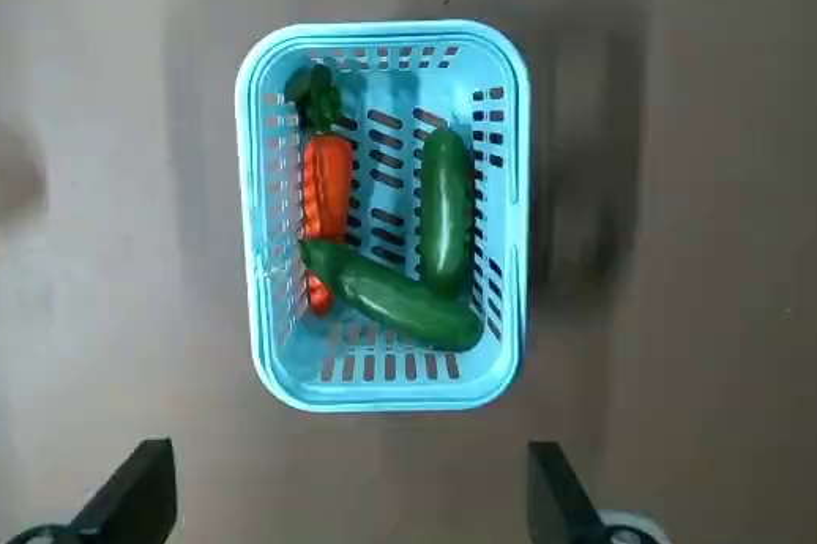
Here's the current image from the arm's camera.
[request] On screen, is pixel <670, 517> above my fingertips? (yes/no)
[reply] No
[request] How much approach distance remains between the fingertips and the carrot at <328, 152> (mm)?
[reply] 383 mm
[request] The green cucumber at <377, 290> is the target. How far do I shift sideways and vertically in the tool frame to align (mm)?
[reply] Left 2 mm, down 34 mm
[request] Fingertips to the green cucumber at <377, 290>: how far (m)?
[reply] 0.355 m
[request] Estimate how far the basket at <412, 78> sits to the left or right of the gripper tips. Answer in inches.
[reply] Right 1.1 in
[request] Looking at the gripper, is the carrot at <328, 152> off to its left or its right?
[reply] Left
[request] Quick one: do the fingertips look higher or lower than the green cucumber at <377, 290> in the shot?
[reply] Lower
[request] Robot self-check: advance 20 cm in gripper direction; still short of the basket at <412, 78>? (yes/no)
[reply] Yes
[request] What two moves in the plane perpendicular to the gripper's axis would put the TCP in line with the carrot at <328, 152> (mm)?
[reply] Left 44 mm, up 82 mm
